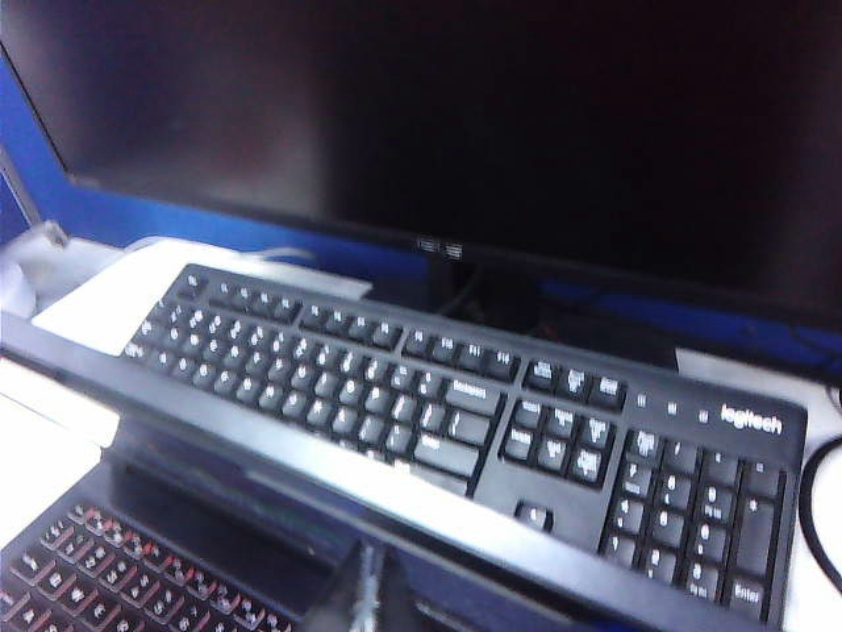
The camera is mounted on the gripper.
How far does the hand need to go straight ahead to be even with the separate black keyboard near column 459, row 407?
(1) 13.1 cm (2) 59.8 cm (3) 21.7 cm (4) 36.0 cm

(3) 21.7 cm

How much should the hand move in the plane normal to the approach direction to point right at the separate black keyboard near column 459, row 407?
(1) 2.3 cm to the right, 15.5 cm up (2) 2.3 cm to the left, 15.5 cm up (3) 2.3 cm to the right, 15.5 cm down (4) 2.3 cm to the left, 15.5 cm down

(3) 2.3 cm to the right, 15.5 cm down

